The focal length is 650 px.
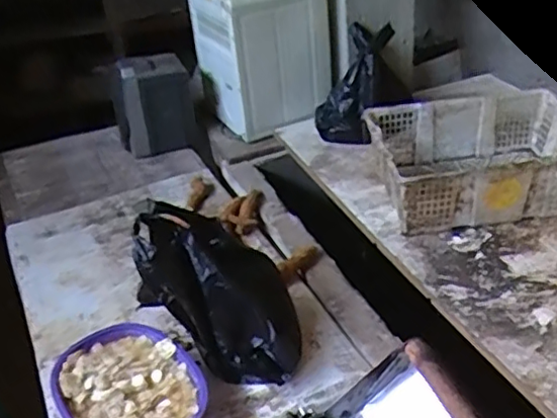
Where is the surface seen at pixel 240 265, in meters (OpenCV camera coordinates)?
(-0.067, 0.100, 1.142)

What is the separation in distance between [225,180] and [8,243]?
57.8cm

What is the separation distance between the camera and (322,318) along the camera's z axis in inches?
50.40

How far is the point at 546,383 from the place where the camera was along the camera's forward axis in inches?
41.41

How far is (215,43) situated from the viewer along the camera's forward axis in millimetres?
1785

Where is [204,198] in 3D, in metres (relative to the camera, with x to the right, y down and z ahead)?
(-0.195, -0.026, 1.726)

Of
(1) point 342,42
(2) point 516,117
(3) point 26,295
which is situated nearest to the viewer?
(3) point 26,295

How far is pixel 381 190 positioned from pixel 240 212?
357 millimetres

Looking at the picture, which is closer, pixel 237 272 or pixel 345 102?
pixel 237 272

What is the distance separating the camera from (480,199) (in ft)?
4.545

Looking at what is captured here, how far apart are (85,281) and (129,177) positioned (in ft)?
1.697

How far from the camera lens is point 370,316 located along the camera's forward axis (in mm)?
1261

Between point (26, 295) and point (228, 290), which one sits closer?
point (228, 290)

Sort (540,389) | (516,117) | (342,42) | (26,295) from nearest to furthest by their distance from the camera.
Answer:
(540,389) → (26,295) → (516,117) → (342,42)

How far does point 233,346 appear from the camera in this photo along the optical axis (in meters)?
1.115

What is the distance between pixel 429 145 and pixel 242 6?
61.5 centimetres

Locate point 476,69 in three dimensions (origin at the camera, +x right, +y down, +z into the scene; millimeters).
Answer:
(680, -479, 2217)

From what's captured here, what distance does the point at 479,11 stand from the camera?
2.092 m

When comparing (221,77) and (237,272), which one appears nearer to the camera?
(237,272)

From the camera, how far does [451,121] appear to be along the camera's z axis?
1628 millimetres

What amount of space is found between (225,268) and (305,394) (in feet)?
0.848

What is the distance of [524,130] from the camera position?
1685mm

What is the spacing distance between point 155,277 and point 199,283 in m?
0.075
